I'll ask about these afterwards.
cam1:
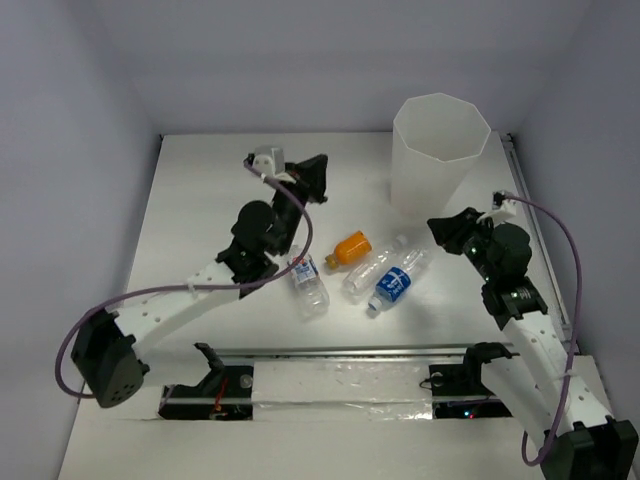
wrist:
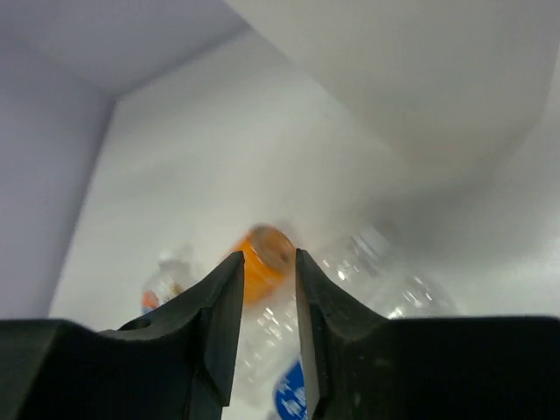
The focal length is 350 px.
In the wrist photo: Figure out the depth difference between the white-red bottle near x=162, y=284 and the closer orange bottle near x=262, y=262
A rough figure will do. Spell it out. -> Four inches
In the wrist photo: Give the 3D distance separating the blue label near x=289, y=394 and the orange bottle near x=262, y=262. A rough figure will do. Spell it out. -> Five inches
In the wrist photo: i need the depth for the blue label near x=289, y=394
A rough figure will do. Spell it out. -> Eleven inches
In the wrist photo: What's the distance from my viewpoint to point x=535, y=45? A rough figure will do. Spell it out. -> Eight inches
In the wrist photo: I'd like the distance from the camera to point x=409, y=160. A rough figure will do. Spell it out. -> Thirteen inches
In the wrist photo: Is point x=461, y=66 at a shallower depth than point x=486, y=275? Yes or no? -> Yes
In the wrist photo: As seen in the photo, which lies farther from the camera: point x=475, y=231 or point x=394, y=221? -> Point x=394, y=221
